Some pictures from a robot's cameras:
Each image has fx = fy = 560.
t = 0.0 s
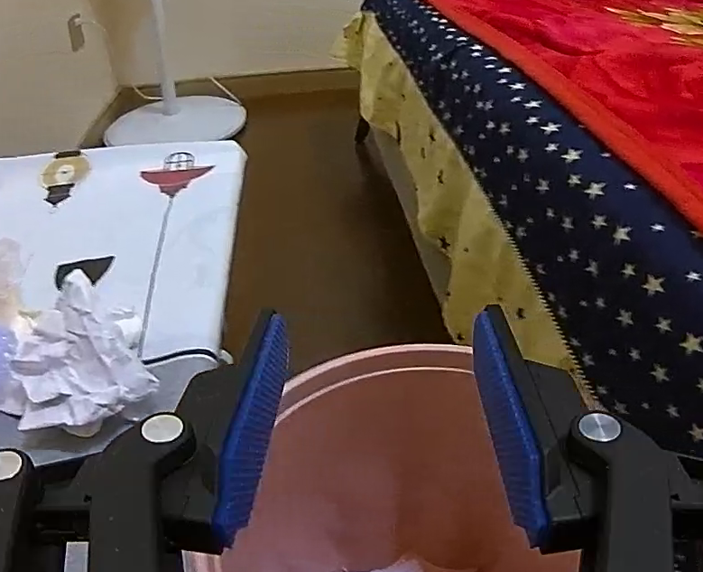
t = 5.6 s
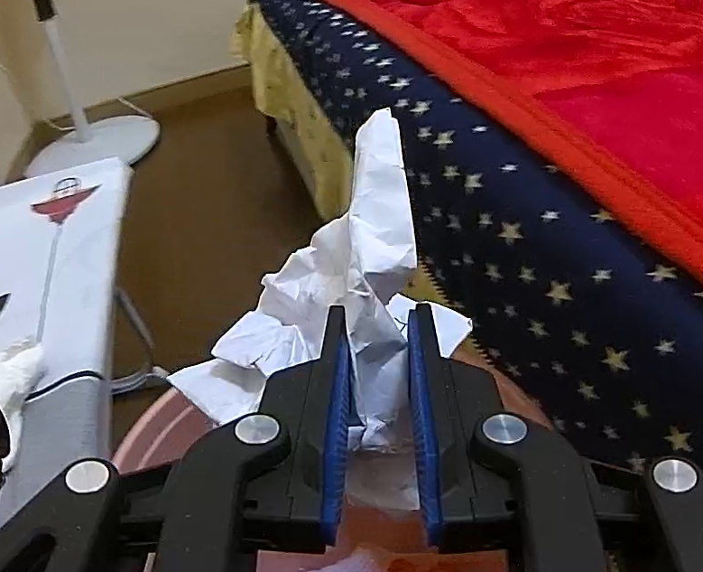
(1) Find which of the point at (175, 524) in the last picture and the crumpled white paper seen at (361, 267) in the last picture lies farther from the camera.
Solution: the crumpled white paper seen at (361, 267) in the last picture
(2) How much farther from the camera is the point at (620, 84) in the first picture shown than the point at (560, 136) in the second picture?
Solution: 129 millimetres
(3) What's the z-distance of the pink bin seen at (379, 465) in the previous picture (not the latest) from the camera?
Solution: approximately 404 millimetres
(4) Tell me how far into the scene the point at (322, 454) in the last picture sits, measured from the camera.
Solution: approximately 80 millimetres
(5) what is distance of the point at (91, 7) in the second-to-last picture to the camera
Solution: approximately 1233 millimetres
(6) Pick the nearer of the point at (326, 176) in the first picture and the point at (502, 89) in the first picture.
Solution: the point at (502, 89) in the first picture
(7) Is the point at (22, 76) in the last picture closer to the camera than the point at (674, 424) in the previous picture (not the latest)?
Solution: nope
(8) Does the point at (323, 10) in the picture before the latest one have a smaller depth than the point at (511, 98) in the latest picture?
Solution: nope
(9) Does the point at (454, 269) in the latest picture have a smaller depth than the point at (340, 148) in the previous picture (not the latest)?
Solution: yep
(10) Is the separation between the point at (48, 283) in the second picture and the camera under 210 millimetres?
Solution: nope
